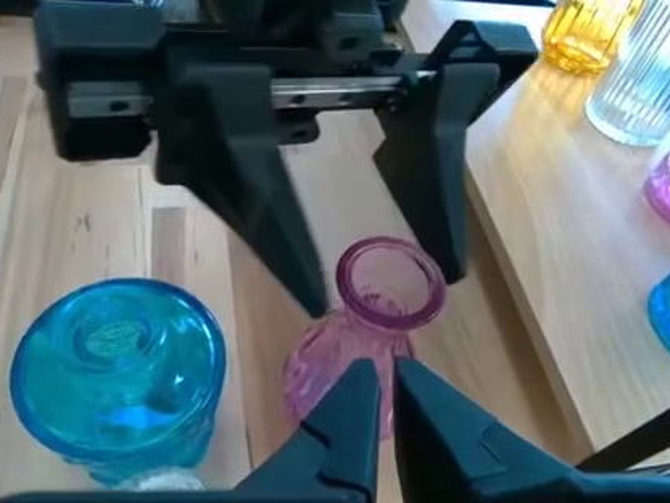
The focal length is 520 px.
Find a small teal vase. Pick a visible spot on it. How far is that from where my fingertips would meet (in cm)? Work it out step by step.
Where the fingertips would meet: pixel (385, 380), depth ≈ 10.9 cm
Small teal vase: pixel (119, 357), depth ≈ 16.8 cm
Ahead = object depth - fingertip depth = 16.8 - 10.9 = 5.9 cm
Right of the fingertips ≈ -8.0 cm
Down from the fingertips ≈ 0.3 cm
Straight-line distance = √(ahead² + right² + down²) = √(5.9² + (-8.0)² + 0.3²) = 9.9 cm
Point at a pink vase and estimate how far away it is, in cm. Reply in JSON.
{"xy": [392, 284], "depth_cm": 17.5}
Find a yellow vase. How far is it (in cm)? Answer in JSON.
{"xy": [588, 24], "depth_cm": 38.9}
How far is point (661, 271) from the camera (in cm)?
29.4
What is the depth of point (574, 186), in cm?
32.9
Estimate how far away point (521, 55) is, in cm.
20.1
